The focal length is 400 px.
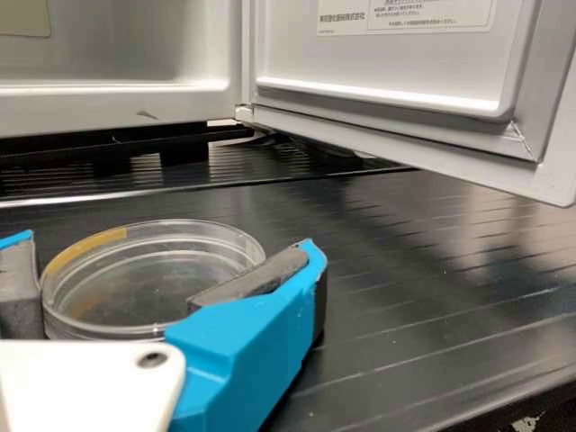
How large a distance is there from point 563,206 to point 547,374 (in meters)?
0.10

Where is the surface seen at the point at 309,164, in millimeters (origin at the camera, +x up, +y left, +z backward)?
(52, -26, -434)

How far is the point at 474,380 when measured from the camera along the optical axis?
15.7 cm

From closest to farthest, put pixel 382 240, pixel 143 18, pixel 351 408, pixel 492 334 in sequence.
pixel 351 408 < pixel 492 334 < pixel 382 240 < pixel 143 18

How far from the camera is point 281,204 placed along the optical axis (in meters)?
0.33

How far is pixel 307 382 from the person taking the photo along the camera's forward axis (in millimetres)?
153

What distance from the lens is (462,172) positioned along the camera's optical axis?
27.1 centimetres

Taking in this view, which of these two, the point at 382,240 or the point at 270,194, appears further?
the point at 270,194

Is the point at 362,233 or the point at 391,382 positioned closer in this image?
the point at 391,382

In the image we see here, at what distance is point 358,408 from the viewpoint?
143 millimetres

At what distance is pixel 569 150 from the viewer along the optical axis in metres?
0.22

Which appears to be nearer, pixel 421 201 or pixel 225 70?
pixel 421 201

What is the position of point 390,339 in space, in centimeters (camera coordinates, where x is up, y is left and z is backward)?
(-5.5, -4.6, -17.7)

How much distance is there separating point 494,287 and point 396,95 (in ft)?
0.50

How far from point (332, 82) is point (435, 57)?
0.344ft

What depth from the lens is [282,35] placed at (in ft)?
1.33

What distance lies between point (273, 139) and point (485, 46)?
0.30m

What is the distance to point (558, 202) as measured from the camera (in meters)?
0.23

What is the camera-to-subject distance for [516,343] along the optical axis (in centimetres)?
17.7

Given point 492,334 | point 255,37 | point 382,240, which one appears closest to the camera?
point 492,334

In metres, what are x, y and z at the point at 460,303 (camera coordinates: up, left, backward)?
(-0.046, -0.088, -0.204)

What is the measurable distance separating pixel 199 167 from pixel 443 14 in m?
0.26

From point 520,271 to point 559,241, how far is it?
62 mm
